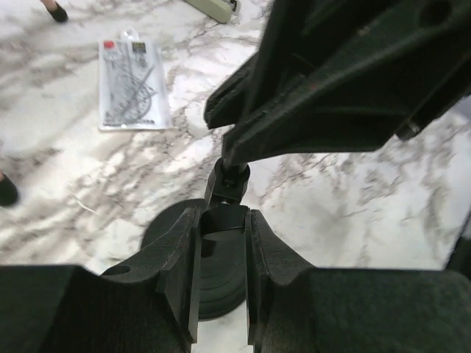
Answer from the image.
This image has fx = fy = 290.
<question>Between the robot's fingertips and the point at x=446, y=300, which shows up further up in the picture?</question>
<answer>The robot's fingertips.</answer>
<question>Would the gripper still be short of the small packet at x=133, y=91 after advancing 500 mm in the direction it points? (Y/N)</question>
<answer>N</answer>
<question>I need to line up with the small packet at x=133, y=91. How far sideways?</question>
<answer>12.5 cm to the left.</answer>
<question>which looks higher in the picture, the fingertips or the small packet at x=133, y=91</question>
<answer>The small packet at x=133, y=91.</answer>
